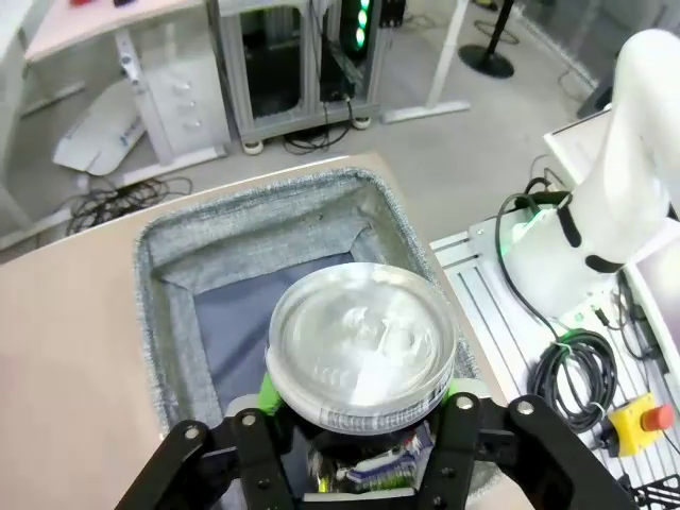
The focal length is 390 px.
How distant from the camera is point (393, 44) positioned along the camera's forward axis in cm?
207.5

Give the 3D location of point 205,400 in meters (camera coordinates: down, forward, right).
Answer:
(0.119, 0.299, -0.115)

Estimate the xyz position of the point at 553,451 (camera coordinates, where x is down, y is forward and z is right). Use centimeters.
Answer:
(4.8, 7.9, 5.4)

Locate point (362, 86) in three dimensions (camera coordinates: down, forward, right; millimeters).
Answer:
(-741, 1523, 92)

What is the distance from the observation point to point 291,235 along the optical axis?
36.6 centimetres

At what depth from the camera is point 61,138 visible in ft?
5.358

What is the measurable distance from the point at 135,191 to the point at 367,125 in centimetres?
106.1

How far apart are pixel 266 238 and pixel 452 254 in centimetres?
30.8

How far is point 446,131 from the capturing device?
1.744 meters

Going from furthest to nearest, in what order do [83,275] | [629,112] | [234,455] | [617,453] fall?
[617,453] > [83,275] > [629,112] > [234,455]

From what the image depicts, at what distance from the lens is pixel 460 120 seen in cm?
179.1

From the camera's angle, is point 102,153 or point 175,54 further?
point 102,153

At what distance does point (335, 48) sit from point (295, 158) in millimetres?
629

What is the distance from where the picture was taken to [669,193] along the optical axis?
0.264 m

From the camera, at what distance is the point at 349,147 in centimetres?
163.2

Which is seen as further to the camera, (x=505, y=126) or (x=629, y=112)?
(x=505, y=126)

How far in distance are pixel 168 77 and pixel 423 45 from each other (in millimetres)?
1597

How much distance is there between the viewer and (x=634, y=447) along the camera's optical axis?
377mm

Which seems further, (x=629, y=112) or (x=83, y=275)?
(x=83, y=275)

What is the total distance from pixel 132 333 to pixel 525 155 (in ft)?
6.202

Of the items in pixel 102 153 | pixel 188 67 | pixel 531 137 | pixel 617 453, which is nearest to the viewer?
pixel 617 453

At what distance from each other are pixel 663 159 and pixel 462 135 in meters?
1.610

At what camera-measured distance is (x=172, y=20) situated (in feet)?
4.514
